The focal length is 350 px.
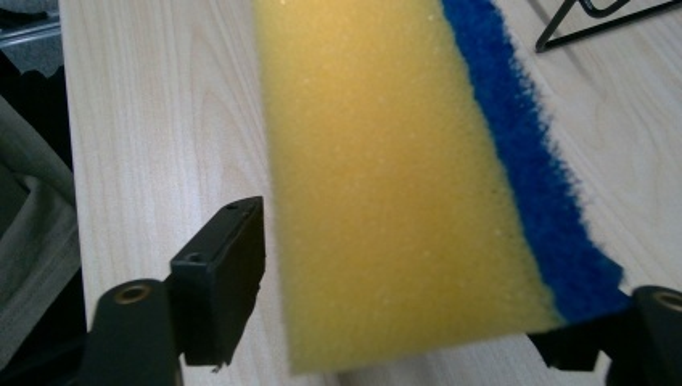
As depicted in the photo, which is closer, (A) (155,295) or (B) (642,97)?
(A) (155,295)

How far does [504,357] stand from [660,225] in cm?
8.9

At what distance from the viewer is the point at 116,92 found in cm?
17.6

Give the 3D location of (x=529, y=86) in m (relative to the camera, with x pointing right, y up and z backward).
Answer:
(0.094, 0.053, -0.172)

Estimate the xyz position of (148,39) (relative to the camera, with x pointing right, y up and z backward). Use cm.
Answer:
(-10.3, 8.3, -18.7)

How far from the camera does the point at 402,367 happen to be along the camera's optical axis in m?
0.132

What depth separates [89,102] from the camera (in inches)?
6.84

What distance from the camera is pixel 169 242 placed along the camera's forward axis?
0.149 meters

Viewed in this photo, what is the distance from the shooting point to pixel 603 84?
17.2 cm

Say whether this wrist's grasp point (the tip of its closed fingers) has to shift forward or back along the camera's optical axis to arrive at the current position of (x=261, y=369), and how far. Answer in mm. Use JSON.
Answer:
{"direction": "forward", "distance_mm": 20}

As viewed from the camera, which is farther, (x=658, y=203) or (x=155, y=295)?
(x=658, y=203)

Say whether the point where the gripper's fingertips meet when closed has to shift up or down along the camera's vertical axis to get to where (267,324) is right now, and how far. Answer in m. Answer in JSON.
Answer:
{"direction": "down", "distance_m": 0.045}

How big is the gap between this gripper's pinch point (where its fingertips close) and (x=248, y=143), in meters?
0.079

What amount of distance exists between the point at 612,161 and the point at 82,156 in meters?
0.245

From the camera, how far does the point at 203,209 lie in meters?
0.154

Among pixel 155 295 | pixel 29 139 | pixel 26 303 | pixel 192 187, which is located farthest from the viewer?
pixel 29 139

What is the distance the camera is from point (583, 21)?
0.185 meters

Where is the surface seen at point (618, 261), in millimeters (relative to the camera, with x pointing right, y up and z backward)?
(115, -28, -143)

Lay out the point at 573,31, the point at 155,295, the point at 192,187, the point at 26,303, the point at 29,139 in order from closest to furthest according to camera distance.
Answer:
the point at 155,295
the point at 192,187
the point at 573,31
the point at 26,303
the point at 29,139

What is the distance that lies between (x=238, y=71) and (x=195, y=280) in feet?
0.460

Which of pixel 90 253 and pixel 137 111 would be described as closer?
pixel 90 253

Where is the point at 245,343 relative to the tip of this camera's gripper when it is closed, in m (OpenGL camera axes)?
(-0.046, -0.052, -0.023)

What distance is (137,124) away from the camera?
16.9 centimetres

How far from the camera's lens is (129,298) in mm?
63

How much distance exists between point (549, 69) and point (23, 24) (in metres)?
1.545

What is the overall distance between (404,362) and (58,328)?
21.1 centimetres

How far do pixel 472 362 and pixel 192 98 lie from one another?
0.172 meters
